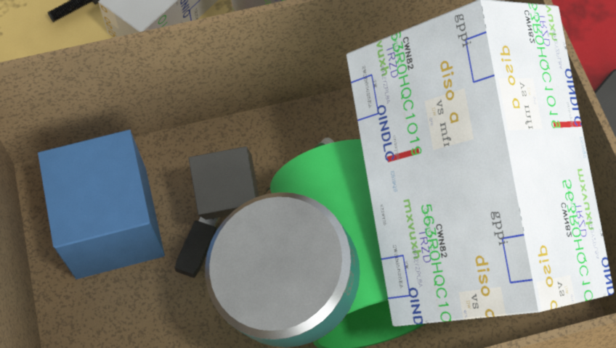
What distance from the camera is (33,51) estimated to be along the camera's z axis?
2.583 feet

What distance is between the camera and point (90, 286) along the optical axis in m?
0.692

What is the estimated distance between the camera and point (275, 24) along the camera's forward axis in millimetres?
670

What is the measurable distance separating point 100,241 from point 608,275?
0.316 meters

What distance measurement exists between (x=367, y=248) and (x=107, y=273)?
0.664 ft

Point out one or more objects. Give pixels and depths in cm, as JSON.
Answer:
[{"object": "cube", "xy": [223, 181], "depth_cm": 65.4}, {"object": "box", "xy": [479, 166], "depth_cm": 51.6}]

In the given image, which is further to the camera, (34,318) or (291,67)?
(291,67)

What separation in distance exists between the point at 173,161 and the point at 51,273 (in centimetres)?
11.8

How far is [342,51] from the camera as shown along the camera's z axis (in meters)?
0.720

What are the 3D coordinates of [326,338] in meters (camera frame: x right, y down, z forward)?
(0.012, 0.104, 0.636)

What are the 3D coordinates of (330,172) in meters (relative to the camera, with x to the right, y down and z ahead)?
(0.014, -0.001, 0.619)

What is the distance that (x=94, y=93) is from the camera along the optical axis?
0.685m

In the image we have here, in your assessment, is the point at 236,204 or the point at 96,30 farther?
the point at 96,30

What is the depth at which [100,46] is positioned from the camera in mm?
642

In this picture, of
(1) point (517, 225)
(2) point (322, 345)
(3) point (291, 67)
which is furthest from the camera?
(3) point (291, 67)

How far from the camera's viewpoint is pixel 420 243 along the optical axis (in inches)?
21.66

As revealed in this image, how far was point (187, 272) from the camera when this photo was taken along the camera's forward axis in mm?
688

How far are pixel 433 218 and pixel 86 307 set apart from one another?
268mm
